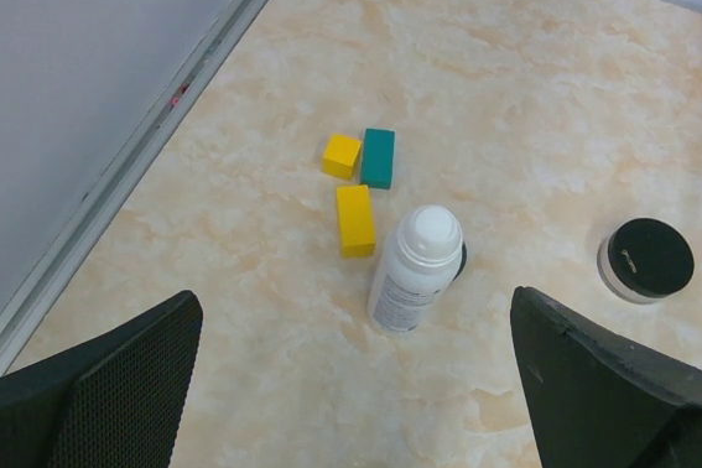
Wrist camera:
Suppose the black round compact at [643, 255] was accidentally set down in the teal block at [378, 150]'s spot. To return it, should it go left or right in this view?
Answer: right
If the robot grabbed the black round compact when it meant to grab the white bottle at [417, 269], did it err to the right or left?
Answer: right
